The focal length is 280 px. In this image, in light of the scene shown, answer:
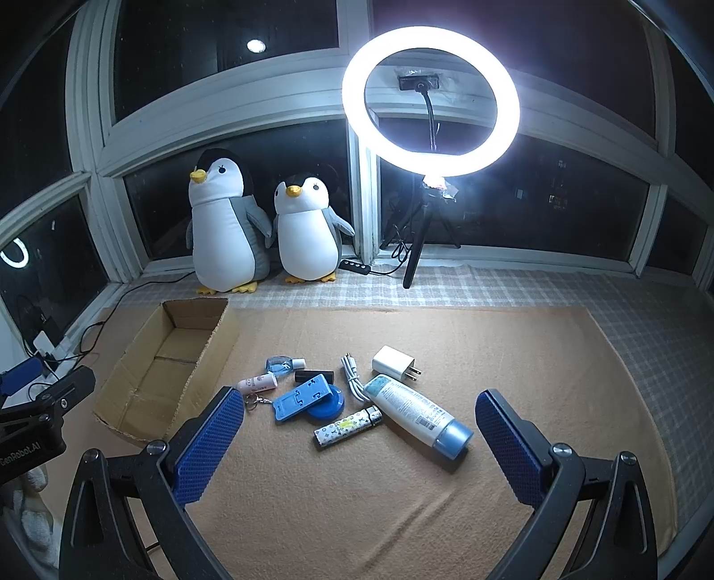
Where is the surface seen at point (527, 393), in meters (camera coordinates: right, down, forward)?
(0.237, 0.116, 0.323)

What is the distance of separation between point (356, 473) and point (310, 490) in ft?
0.177

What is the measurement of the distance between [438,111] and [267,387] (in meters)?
0.531

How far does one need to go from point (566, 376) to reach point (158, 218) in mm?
996

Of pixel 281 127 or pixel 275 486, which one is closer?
pixel 275 486

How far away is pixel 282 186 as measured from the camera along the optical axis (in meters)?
0.457

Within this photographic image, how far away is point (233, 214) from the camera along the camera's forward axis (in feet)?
1.540

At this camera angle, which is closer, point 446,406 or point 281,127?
point 446,406

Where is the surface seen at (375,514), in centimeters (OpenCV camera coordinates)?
(1.7, 20.9, 22.6)

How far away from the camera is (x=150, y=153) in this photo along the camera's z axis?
425 millimetres

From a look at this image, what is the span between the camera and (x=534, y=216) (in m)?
0.551

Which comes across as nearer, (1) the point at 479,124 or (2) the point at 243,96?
(2) the point at 243,96

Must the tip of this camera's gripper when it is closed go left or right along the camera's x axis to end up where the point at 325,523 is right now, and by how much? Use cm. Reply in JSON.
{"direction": "left", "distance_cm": 3.5}

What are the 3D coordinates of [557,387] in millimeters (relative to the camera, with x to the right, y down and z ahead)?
(296, 114, 321)

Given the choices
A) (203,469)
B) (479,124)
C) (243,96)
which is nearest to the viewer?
(203,469)

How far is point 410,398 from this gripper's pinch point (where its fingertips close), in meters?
0.201

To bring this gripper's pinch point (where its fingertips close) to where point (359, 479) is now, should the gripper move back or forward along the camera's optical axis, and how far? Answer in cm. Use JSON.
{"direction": "forward", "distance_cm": 12.9}

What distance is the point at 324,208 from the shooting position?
48.5 centimetres

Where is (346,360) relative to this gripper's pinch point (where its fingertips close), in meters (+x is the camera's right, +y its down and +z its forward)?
(-0.017, 0.031, 0.235)

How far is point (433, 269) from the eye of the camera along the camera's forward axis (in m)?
0.583

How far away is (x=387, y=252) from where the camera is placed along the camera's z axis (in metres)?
0.615

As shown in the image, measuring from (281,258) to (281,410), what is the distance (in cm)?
31.6

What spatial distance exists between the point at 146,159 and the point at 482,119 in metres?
0.746

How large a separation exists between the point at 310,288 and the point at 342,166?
0.868 feet

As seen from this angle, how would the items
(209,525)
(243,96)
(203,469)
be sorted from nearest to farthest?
(203,469), (209,525), (243,96)

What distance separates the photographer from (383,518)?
22.2cm

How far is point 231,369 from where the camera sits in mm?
384
